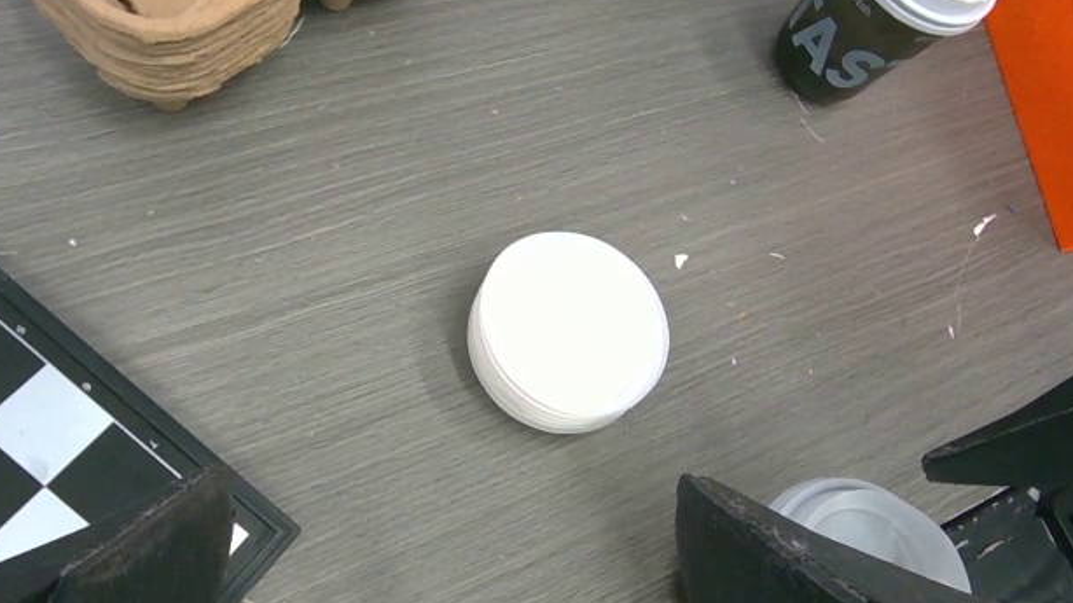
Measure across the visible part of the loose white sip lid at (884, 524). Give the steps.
Actual size ≈ 6.8 cm
Edge pixels: (793, 487), (960, 556)
Size in pixels = sqrt((960 - 793)^2 + (556 - 487)^2) = 181 px
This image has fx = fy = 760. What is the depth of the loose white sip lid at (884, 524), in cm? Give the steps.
Depth = focal length * actual size / size in pixels = 760 * 6.8 / 181 = 28.6 cm
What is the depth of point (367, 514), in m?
0.342
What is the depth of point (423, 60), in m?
0.411
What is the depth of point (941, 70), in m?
0.518
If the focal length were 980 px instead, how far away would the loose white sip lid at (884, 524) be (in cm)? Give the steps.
Depth = focal length * actual size / size in pixels = 980 * 6.8 / 181 = 36.8 cm
